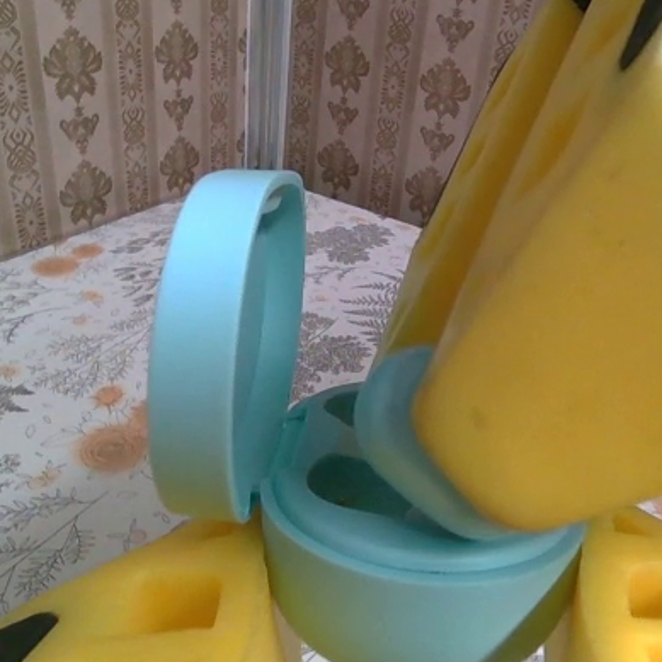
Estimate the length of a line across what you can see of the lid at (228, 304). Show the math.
Real size ≈ 3.6 cm
Endpoints: (207, 516), (242, 171)
Size in the image = √((242 - 207)² + (516 - 171)²) = 347 px
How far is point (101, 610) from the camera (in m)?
0.063
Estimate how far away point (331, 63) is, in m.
0.872
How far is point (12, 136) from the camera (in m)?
0.631
